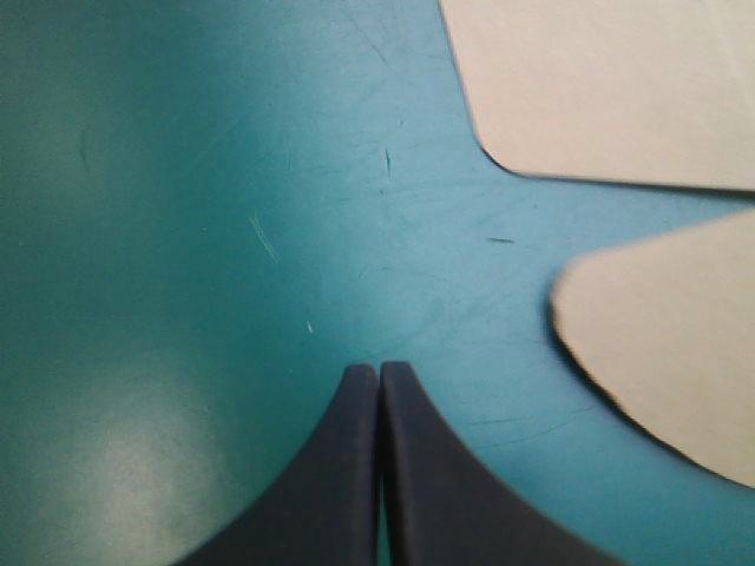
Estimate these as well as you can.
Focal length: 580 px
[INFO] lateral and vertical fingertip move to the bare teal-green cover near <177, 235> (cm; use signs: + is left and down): 6.9, -0.6
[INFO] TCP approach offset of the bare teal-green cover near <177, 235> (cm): 9.3
